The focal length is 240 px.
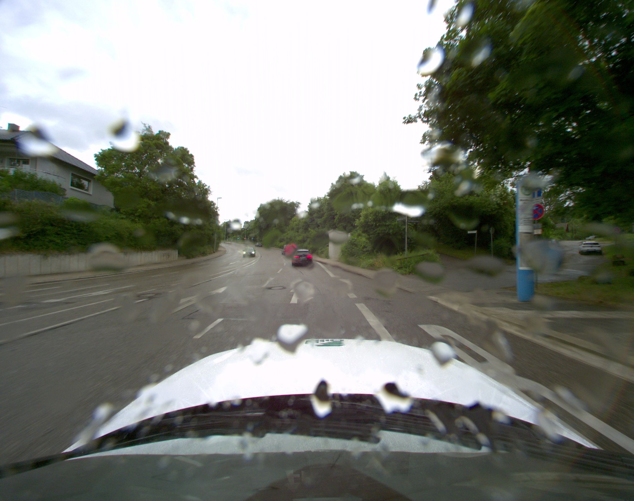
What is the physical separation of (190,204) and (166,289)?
65.9 feet

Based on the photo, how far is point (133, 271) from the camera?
17.8m

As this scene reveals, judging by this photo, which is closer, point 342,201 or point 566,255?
point 566,255

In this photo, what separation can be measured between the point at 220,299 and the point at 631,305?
1135cm

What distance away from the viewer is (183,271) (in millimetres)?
17078

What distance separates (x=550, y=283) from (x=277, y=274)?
13.1m

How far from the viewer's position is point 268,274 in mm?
14625

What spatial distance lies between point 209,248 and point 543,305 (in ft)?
144

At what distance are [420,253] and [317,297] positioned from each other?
10.3 meters

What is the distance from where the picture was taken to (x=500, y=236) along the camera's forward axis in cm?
2497

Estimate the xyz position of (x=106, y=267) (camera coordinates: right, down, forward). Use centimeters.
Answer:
(-1643, 135, 1815)

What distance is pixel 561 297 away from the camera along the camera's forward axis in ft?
23.9

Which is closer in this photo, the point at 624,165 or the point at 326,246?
the point at 624,165

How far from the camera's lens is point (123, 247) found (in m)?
19.6

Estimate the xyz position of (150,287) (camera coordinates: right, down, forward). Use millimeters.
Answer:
(-7376, 1626, 10259)

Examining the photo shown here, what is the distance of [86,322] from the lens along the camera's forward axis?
516 cm

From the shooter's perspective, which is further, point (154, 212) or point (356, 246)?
point (154, 212)

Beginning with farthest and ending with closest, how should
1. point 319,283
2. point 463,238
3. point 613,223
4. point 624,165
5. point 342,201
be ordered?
point 342,201 > point 463,238 > point 319,283 > point 613,223 > point 624,165

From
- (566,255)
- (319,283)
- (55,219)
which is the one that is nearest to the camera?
(319,283)

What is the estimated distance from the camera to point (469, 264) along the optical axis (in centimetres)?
1719

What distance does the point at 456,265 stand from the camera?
1652cm

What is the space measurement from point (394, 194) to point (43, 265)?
2315 centimetres

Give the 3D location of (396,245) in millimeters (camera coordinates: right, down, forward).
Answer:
(5954, -288, 18698)
